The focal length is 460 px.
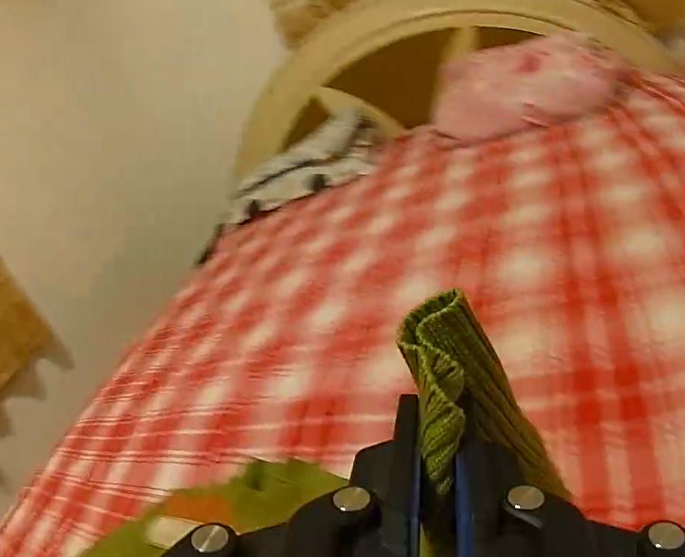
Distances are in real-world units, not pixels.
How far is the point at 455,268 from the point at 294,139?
1331 millimetres

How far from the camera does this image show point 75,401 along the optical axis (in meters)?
1.677

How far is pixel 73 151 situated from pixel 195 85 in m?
0.684

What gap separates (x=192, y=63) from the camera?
1840 mm

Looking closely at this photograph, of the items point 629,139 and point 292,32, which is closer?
point 629,139

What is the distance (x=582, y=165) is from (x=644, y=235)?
32.1 cm

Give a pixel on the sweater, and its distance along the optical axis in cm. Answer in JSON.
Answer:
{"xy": [246, 519], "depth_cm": 45.1}

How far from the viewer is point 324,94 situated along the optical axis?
1.685m

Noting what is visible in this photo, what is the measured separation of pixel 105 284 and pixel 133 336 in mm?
275

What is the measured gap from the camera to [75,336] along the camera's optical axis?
1.760 m

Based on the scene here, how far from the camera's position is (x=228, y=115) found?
1.915 metres

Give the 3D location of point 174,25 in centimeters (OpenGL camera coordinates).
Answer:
(-81.2, 112.4, -176.6)

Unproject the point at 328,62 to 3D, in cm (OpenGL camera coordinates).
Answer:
(-7.9, 81.1, -161.2)

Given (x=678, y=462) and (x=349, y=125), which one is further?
(x=349, y=125)

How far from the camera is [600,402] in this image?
35.8cm

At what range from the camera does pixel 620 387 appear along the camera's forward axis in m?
0.357

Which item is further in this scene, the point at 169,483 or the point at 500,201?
the point at 500,201

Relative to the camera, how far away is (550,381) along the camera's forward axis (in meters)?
0.412
